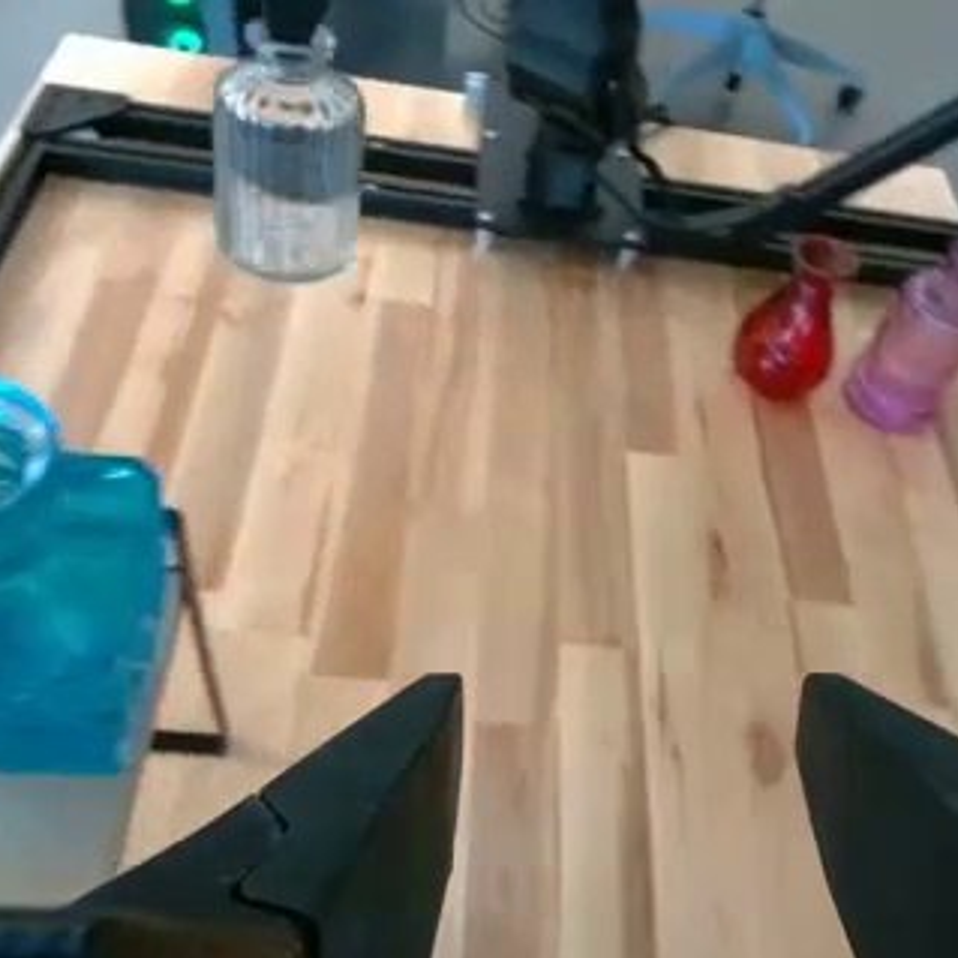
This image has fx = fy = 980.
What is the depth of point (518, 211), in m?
0.71
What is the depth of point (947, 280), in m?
0.60
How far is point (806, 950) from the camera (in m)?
0.45
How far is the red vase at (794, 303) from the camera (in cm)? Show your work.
Actual span ≈ 10.9 cm
Opposite edges: (771, 399), (811, 235)
Apparent span = √((811 - 771)² + (399 - 235)²) = 169 px
Depth = focal length · actual span / apparent span = 980 · 10.9 / 169 = 63.2 cm
